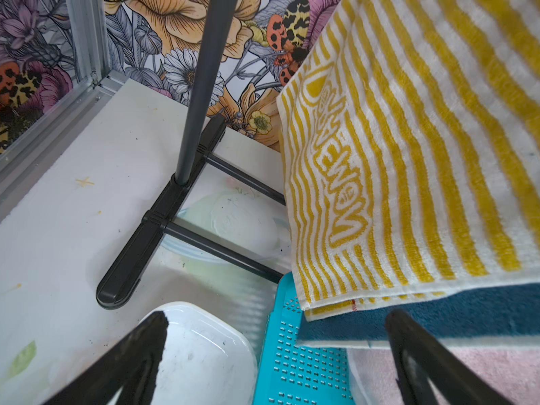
**Question:** Give me the in-plane correction for aiming the gripper at the striped towel seen at (446, 103). Measure in centimeters.
**Answer:** right 10.0 cm; up 7.3 cm

**Question:** Tool tip moves 3.7 cm along its heading. Still short of the striped towel seen at (446, 103) afterwards? Write 1 for yes and 0 for no.
**Answer:** 1

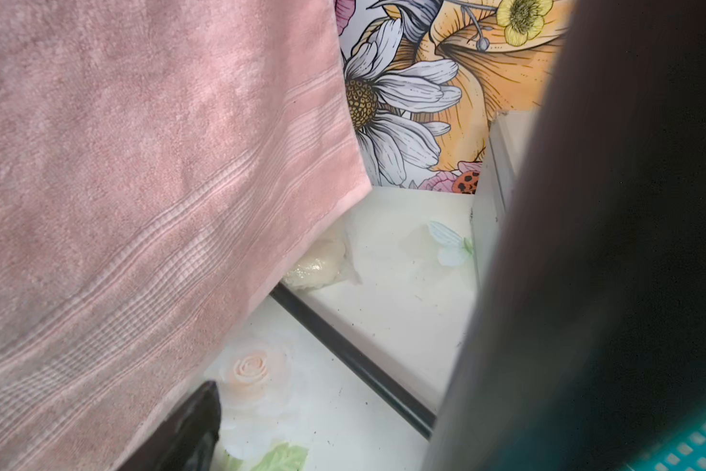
**Question:** Give me the in-plane correction for aiming the gripper at the pink towel seen at (131, 162). Measure in centimeters.
**Answer:** left 11.7 cm; up 3.2 cm

**Question:** Tool tip moves 20 cm along its heading. Still short of the pink towel seen at (131, 162) afterwards? Write 1 for yes and 0 for no.
**Answer:** 0

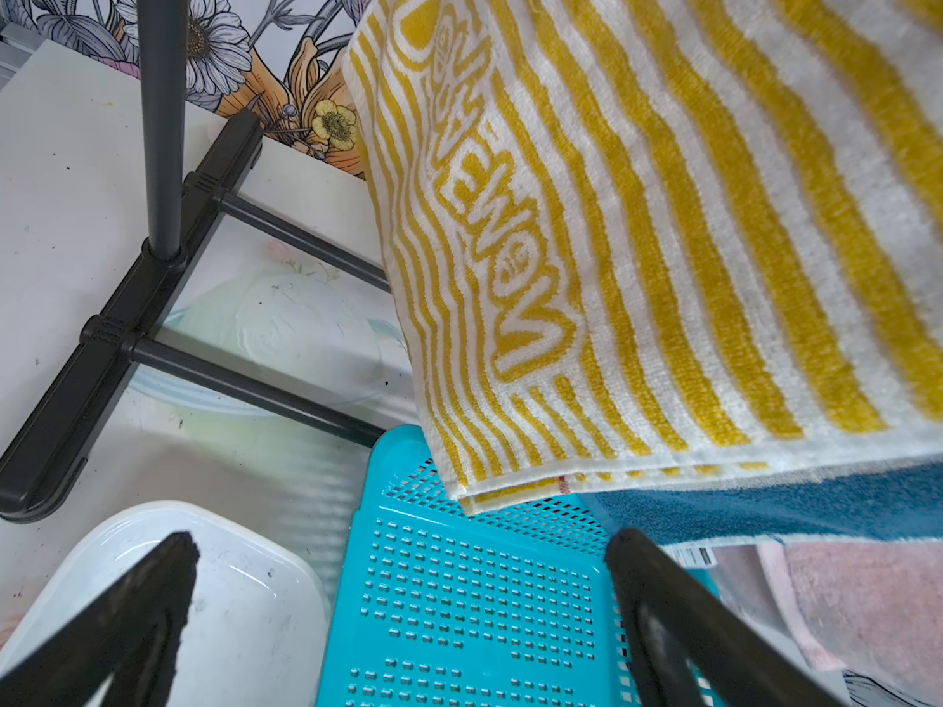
**Question:** Give me the in-plane correction for aiming the gripper at the striped towel seen at (695, 155). Measure in centimeters.
**Answer:** right 7.3 cm; up 7.3 cm

**Question:** Tool tip moves 3.4 cm along its heading. Still short of the striped towel seen at (695, 155) afterwards? Write 1 for yes and 0 for no.
**Answer:** 1

